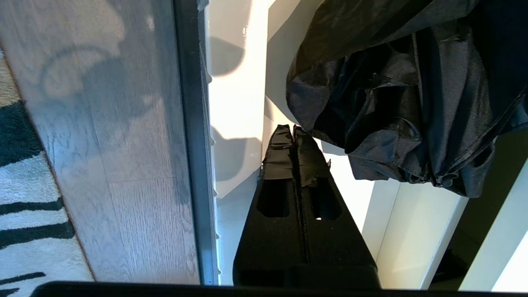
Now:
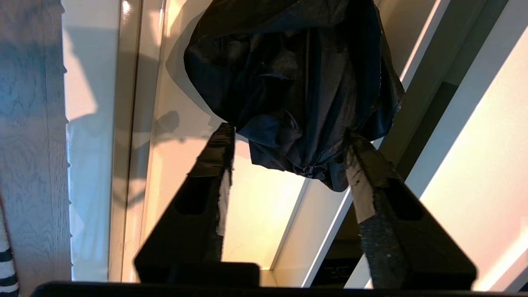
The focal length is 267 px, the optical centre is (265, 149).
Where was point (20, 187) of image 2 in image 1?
[92, 230]
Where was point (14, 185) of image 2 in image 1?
[87, 228]
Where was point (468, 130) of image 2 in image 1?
out of view
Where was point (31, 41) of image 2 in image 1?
[76, 95]
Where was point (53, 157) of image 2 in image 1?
[115, 197]
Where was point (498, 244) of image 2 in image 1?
out of view
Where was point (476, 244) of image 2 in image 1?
out of view
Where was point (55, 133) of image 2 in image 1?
[112, 175]
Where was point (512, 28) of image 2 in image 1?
out of view
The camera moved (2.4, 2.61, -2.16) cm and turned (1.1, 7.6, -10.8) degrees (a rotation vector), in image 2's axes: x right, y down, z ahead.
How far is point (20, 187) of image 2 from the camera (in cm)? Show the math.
In image 1: (92, 230)
Lens distortion: small
Without the rotation = (92, 230) rotated by (-1.1, -7.6, 10.8) degrees = (21, 203)
Disparity in y = 203 - 187 = 16 px
Pixels from centre = 203 - 149 = 54 px
Depth = (focal length * move down - pixels from centre * move ahead) / disparity = (267 * 2.61 - 54 * (-2.16)) / 16 = (696.87 - (-116.64)) / 16 = 813.51 / 16 = 50.8 cm
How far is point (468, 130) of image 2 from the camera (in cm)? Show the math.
In image 1: out of view, so can't triangulate
Depth ≈ 17.5 cm
